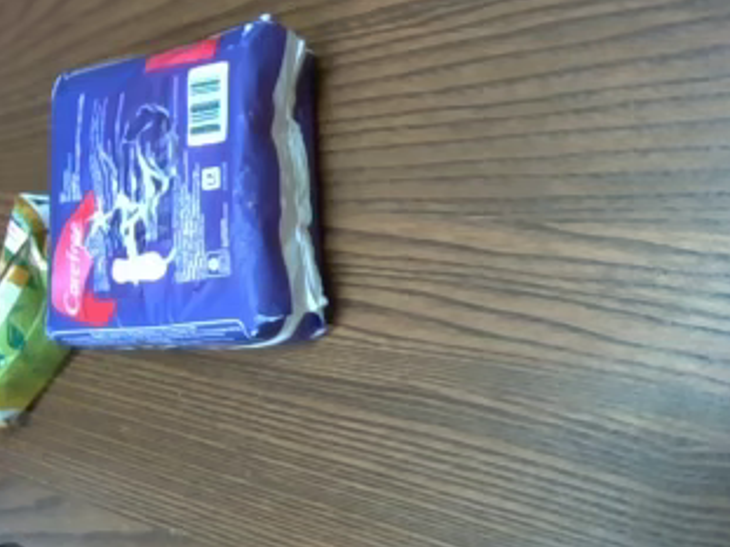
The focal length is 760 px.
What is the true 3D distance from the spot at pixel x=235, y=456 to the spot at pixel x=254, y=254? About 115 mm apart.
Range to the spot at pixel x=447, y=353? That's 309 mm.
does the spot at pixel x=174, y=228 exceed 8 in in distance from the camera Yes
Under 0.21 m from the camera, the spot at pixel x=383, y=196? No
